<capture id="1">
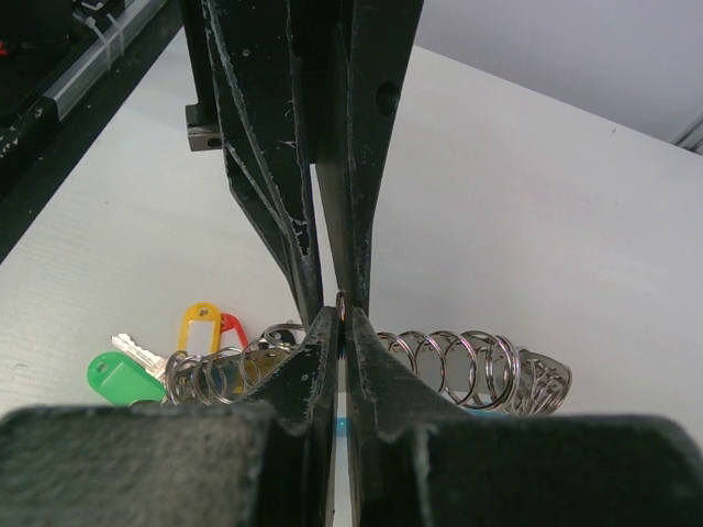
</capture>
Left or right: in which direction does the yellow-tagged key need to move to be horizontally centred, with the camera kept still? right
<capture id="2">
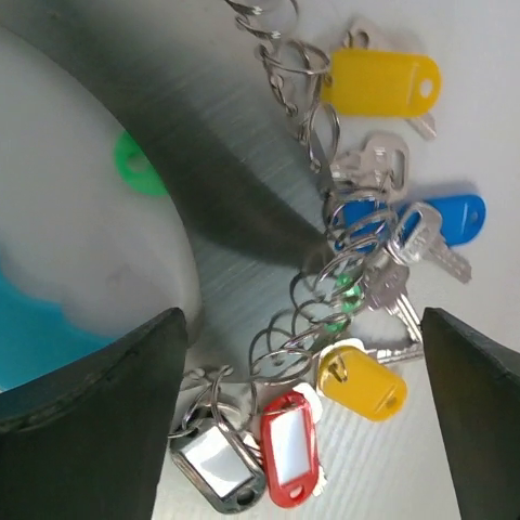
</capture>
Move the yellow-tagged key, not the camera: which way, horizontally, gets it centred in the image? left
